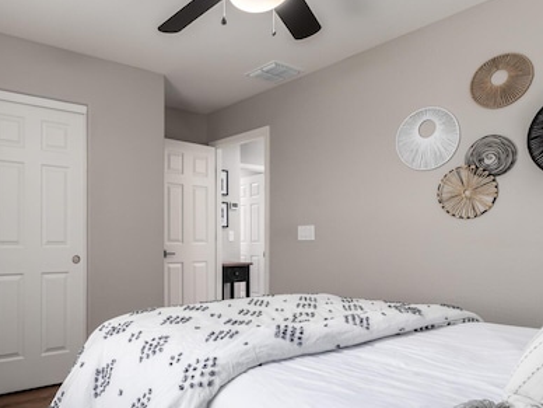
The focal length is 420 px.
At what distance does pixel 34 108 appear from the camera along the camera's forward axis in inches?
114

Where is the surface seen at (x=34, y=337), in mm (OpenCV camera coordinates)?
(-1724, 966, 2757)

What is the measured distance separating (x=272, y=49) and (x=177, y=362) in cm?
266

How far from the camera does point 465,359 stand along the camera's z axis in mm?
1330

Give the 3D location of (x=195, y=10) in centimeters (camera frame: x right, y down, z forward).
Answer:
(-39, -94, 210)

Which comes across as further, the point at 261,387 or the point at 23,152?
the point at 23,152

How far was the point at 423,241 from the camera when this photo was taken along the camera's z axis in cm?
299

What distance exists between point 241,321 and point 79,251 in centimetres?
208

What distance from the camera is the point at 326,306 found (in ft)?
6.06

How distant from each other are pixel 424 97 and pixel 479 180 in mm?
679

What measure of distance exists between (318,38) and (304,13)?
100 cm

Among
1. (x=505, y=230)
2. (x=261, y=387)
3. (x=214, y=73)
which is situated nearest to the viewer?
(x=261, y=387)

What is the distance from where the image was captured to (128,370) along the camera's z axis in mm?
1246

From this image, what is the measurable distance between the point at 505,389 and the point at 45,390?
291cm

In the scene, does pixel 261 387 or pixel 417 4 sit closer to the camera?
pixel 261 387

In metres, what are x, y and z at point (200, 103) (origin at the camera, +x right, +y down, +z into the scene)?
(-0.75, -1.03, 4.34)

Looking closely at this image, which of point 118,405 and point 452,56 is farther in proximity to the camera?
point 452,56

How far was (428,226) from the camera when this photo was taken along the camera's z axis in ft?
9.75

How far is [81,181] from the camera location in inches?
121

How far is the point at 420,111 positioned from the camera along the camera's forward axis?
3077mm

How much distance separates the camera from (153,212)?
346cm

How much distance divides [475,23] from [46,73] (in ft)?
9.41

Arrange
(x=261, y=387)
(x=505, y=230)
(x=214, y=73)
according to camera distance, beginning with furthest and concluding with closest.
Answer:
(x=214, y=73), (x=505, y=230), (x=261, y=387)
